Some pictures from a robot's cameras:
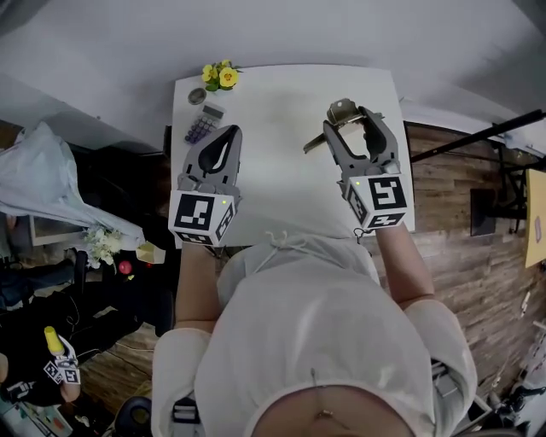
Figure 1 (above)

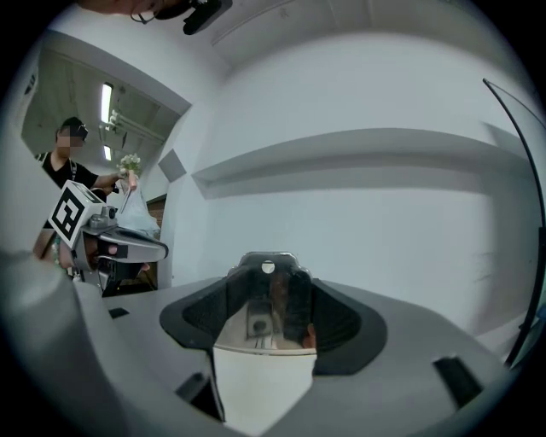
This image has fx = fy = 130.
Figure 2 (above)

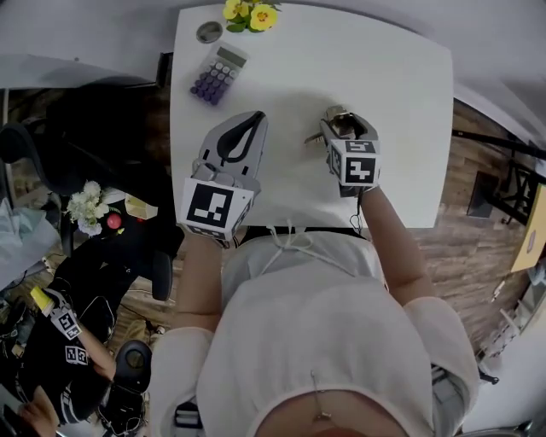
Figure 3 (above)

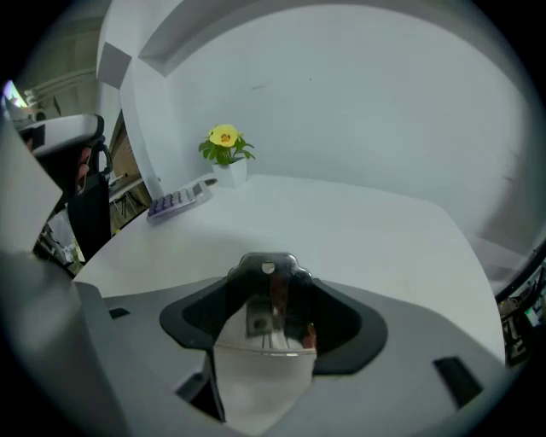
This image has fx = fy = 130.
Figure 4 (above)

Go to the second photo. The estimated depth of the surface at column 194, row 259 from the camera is 863 millimetres.
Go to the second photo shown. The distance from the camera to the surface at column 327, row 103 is 416 millimetres.
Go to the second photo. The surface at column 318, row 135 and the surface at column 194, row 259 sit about 1093 millimetres from each other.
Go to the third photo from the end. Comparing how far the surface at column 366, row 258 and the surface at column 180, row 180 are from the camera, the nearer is the surface at column 366, row 258.
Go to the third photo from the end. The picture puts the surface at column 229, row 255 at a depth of 738 millimetres.
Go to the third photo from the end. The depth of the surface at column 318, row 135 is 418 millimetres.
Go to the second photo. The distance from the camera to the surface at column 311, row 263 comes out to 512 millimetres.
